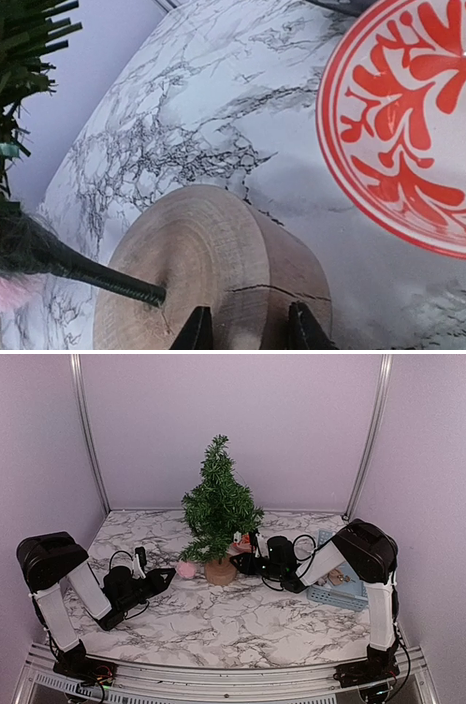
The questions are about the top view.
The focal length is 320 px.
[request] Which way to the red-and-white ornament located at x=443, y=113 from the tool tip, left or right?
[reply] Right
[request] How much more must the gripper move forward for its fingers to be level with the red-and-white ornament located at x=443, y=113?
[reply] 2.0 in
